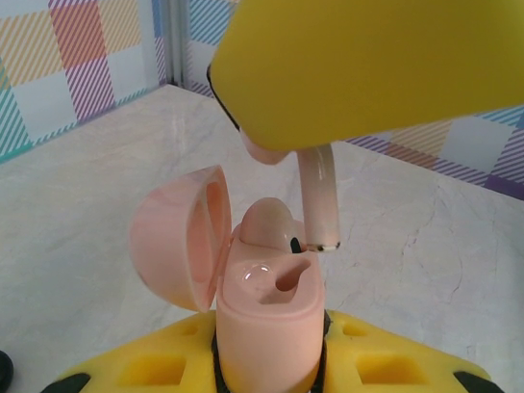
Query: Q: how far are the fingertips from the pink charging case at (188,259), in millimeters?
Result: approx. 36 mm
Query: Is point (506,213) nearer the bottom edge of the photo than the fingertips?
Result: no
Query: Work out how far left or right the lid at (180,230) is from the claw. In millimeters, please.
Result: left 17 mm
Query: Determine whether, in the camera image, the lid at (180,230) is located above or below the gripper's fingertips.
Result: above
